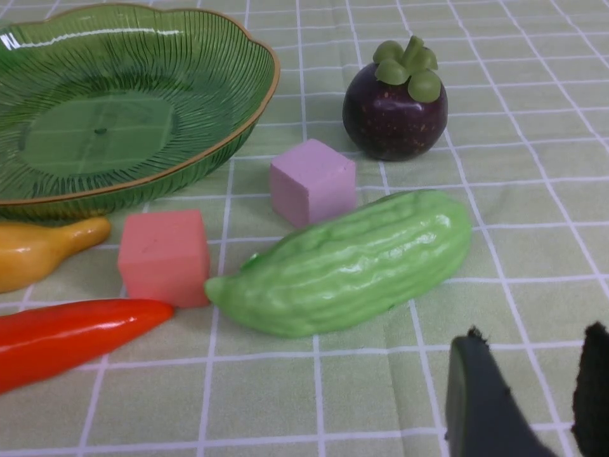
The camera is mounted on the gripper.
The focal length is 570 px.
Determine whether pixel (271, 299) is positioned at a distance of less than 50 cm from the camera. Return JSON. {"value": true}
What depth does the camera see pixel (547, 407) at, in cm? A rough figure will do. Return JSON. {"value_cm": 24}
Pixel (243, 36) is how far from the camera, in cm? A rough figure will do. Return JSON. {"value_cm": 43}
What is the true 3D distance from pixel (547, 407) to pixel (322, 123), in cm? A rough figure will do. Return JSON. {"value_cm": 24}
